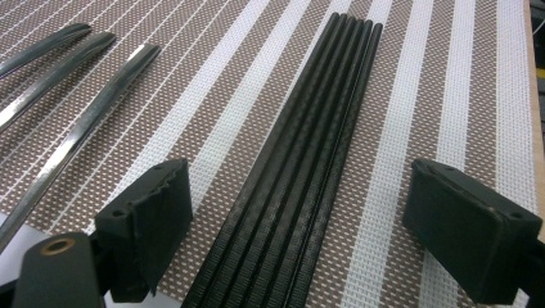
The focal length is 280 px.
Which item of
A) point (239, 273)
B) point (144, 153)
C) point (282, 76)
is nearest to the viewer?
point (239, 273)

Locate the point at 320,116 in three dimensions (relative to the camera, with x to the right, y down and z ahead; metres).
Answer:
(0.021, -0.016, 0.120)

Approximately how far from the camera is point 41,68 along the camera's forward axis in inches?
5.49

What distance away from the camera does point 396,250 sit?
0.313 feet

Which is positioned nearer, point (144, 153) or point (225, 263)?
point (225, 263)

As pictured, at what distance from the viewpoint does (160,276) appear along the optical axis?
6.9cm

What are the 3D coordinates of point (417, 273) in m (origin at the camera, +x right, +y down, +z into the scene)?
(0.048, 0.040, 0.092)

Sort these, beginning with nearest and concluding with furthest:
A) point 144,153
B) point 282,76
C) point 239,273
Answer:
1. point 239,273
2. point 144,153
3. point 282,76

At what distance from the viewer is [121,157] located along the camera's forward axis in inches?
4.50

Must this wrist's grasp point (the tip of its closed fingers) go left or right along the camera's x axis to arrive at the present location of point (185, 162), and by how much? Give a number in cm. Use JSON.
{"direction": "left", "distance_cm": 3.5}

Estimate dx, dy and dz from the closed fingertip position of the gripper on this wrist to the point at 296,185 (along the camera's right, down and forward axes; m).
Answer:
(0.000, 0.005, -0.009)

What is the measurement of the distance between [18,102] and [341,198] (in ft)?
0.453

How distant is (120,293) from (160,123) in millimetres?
76

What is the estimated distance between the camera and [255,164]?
0.356 feet

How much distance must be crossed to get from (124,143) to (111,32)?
0.076 meters

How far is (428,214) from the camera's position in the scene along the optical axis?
0.076m

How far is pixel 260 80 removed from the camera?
13.4 cm

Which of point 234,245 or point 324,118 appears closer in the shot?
point 234,245

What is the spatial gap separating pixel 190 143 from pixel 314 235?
0.062m

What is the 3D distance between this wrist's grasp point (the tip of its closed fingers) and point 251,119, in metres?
0.030

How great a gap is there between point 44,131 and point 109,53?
0.168ft

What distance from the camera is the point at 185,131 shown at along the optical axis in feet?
0.395

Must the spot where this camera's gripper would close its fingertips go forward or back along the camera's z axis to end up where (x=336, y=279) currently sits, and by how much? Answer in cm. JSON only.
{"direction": "back", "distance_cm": 2.1}

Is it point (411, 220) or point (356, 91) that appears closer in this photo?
point (411, 220)

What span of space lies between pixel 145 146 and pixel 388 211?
10.0cm

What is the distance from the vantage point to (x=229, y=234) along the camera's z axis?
9.5 cm

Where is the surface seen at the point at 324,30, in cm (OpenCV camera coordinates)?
(2.8, -6.6, 14.7)
